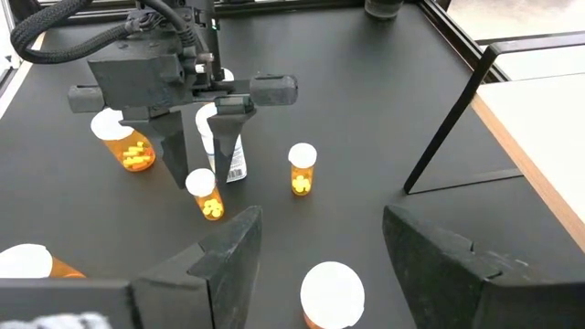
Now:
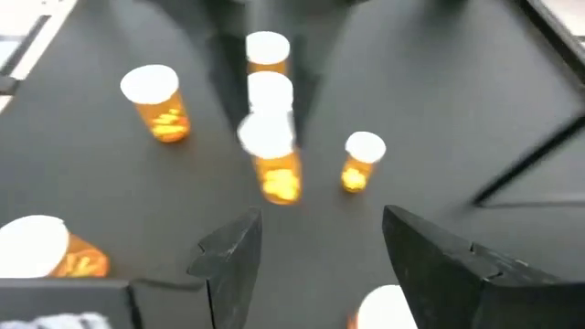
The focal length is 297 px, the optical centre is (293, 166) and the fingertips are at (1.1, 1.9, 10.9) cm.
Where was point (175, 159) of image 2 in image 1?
[143, 185]
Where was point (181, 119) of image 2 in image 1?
[147, 149]
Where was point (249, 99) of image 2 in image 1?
[198, 130]
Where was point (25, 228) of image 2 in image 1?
[14, 255]
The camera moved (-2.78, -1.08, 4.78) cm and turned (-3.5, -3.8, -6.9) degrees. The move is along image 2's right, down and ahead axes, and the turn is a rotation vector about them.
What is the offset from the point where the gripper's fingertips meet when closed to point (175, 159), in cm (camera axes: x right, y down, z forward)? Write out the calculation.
Match in image 1: (143, 185)
Lens distortion: small
Corrected for the turn = (143, 185) rotated by (3.5, 3.8, 6.9) degrees = (167, 150)
Disparity in y = 150 - 159 = -9 px, too small to triangulate
Estimated depth ≈ 29.9 cm
Right of the camera = (x - centre x) × depth / focal length = (175 - 293) × 29.9 / 297 = -11.9 cm
Down from the camera = (y - centre y) × depth / focal length = (159 - 166) × 29.9 / 297 = -0.7 cm
From the fingertips = (right, down, depth) - fingertips = (-11.9, -0.7, 29.9) - (1.1, 1.9, 10.9) = (-13.0, -2.6, 19.0) cm
Between the fingers? no
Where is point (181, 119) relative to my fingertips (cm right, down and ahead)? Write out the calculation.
Match in image 1: (147, 149)
Lens distortion: small
Corrected for the turn = (147, 149) rotated by (3.5, 3.8, 6.9) degrees = (174, 116)
Disparity in x = 174 - 181 = -7 px, too small to triangulate
Estimated depth ≈ 29.9 cm
Right of the camera = (x - centre x) × depth / focal length = (181 - 293) × 29.9 / 297 = -11.3 cm
Down from the camera = (y - centre y) × depth / focal length = (119 - 166) × 29.9 / 297 = -4.7 cm
From the fingertips = (right, down, depth) - fingertips = (-11.3, -4.7, 29.9) - (1.1, 1.9, 10.9) = (-12.4, -6.6, 19.0) cm
Between the fingers? no
